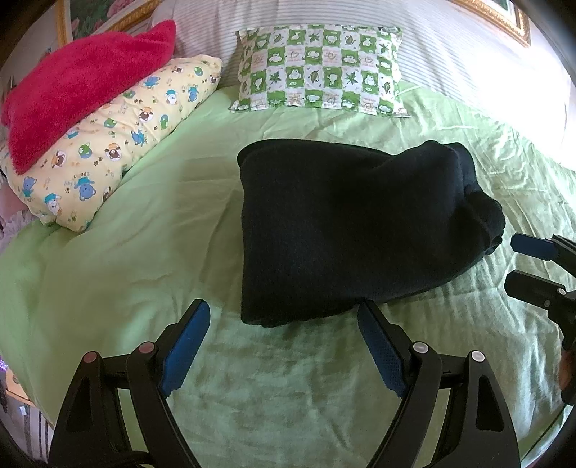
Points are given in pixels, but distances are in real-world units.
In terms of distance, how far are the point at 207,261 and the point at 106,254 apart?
0.137 meters

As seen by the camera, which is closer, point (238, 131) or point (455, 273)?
point (455, 273)

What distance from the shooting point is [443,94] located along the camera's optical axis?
35.1 centimetres

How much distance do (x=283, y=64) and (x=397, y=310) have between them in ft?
1.460

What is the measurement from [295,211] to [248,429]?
14.8cm

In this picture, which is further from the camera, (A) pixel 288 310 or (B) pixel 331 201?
(B) pixel 331 201

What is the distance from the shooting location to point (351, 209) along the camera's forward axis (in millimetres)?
146

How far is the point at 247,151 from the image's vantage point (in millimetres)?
183

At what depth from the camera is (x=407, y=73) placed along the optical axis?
0.347 m

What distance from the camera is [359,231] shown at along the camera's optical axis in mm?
138

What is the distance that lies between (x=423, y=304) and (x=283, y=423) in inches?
5.42

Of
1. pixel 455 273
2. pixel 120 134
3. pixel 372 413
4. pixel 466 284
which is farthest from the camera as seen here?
pixel 120 134

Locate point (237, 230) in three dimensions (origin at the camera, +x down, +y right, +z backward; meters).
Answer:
(-0.011, -0.044, -0.209)

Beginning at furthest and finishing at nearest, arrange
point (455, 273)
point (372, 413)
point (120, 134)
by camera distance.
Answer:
point (120, 134), point (455, 273), point (372, 413)

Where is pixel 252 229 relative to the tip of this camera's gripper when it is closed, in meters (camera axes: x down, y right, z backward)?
(-0.042, -0.020, -0.012)

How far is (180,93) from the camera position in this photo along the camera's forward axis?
1.129 feet

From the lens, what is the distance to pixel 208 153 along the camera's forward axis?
0.992 feet

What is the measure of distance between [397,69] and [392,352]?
0.506m

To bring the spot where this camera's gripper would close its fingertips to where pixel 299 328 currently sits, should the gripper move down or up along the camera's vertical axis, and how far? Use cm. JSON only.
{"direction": "down", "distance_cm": 2.6}

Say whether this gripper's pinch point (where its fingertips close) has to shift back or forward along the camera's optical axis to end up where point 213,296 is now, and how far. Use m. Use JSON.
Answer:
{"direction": "forward", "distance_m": 0.036}

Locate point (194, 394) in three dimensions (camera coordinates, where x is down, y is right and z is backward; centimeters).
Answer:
(10.5, -6.1, -11.7)

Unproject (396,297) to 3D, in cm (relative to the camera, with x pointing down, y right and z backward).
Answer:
(3.7, 7.4, -12.8)

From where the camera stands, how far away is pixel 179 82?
0.333 metres

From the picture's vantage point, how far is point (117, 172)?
0.265 meters

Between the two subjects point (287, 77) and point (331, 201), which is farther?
point (287, 77)

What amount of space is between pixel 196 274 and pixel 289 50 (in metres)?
0.438

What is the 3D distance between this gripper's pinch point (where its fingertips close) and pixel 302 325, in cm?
3.4
